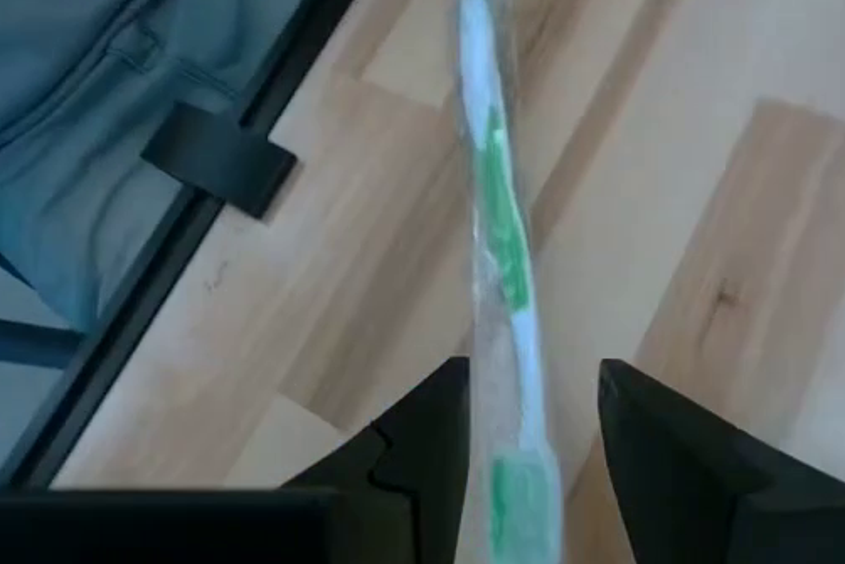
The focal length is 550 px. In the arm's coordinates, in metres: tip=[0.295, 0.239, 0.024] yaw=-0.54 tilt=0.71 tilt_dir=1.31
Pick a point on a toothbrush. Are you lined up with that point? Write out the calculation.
Toothbrush: pixel (526, 485)
Where the gripper would land if it went straight down: (556, 398)
Gap right in the picture ~ -0.008 m
Gap up in the picture ~ -0.021 m
Picture right, in the arm's axes = (cos(yaw), sin(yaw)) = (cos(-0.54), sin(-0.54)) = (0.858, -0.514)
Picture up, in the arm's axes = (-sin(yaw), cos(yaw)) = (0.514, 0.858)
Move = gap right * picture right + gap up * picture up = -0.008 * (0.858, -0.514) + (-0.021) * (0.514, 0.858) = (-0.018, -0.014) m
New position = tip + move = (0.295, 0.239) + (-0.018, -0.014) = (0.277, 0.225) m
Length of the move = sqrt((-0.018)**2 + (-0.014)**2) = 0.023 m
Lined up (within 0.02 m)? 0.023 >= 0.02, so no
